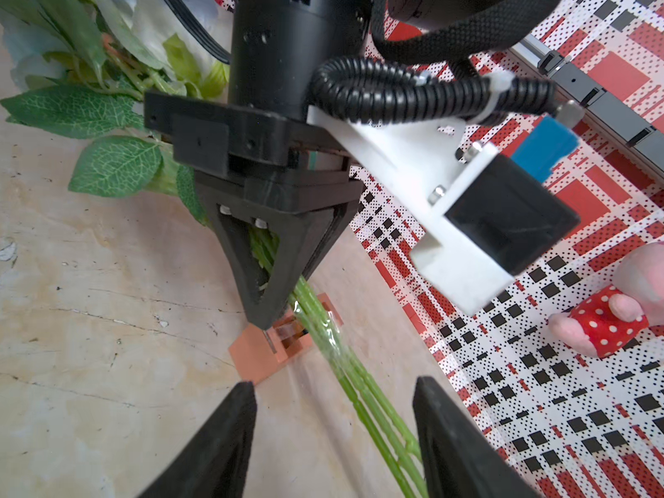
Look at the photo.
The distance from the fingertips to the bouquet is 7.4 inches.
